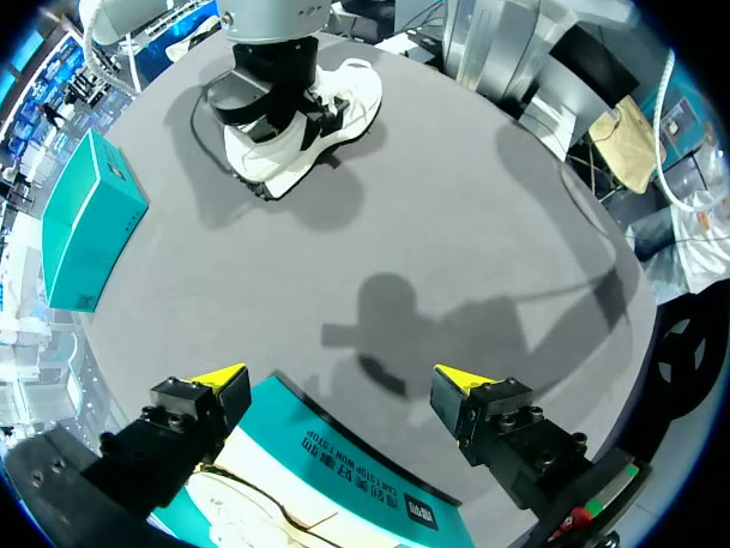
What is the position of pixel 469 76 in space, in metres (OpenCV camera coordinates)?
(0.330, -0.612, 0.557)

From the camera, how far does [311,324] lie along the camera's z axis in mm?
314

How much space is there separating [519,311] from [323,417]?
306 mm

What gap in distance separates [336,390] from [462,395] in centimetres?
25.3

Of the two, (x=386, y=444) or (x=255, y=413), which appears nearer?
(x=255, y=413)

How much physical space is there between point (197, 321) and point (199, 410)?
32.5cm

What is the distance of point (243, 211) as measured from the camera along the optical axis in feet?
1.125

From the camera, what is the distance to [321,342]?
31.0 cm

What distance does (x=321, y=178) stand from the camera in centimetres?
34.9

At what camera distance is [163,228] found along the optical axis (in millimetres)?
343

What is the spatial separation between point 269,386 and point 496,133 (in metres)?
0.536

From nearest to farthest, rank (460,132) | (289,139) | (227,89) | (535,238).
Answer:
(227,89)
(289,139)
(535,238)
(460,132)

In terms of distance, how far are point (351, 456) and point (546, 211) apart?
0.462 metres

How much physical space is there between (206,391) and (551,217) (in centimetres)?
47.6

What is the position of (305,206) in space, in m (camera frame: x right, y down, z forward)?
(-0.084, -0.095, 0.342)

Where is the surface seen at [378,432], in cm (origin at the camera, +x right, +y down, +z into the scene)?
(1.9, 20.7, 28.7)

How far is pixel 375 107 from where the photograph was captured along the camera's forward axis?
1.129 feet

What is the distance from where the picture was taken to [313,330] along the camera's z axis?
0.312m

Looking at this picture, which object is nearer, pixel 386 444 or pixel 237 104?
pixel 237 104

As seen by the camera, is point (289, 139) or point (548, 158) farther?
point (548, 158)

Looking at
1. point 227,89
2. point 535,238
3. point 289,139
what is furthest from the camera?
point 535,238

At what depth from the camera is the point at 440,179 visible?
34.7cm

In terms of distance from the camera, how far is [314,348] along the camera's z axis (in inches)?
12.13
